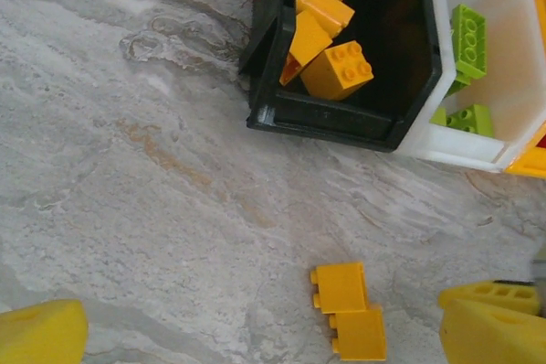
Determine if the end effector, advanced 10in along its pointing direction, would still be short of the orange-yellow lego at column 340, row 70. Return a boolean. False
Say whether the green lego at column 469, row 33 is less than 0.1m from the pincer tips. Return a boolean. False
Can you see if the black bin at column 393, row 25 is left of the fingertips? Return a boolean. False
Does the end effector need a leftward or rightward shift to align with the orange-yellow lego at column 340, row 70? Right
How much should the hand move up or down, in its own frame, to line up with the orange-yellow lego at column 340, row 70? Up: 0.04m
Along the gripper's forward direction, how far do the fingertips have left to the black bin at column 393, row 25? 0.23m
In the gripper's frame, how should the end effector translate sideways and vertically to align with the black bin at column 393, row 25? Right: 0.10m, then up: 0.06m
